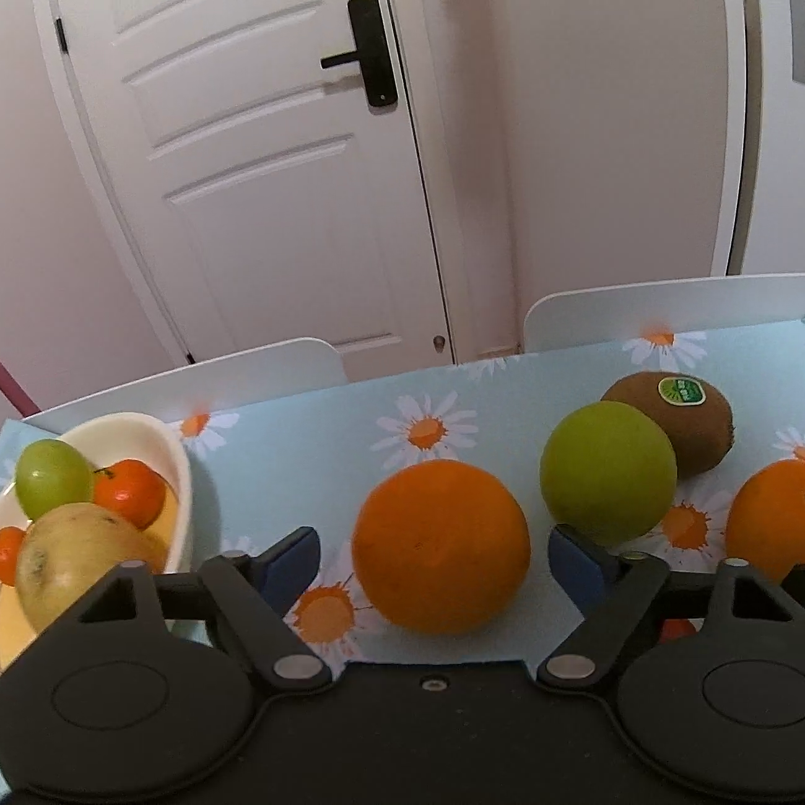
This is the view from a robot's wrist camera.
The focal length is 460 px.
<question>If the camera image is displayed rotated a half-turn, which side, left or right, would the large orange at (439, 543) be on relative to the kiwi?</question>
<answer>right</answer>
<question>In this photo, which way should my eyes move to go from the kiwi to the large orange at (439, 543), left or right?</question>
<answer>left</answer>
<question>Which way should a virtual pan shift the view, right or left, so that the green apple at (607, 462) drifts toward the edge?</question>
<answer>left</answer>
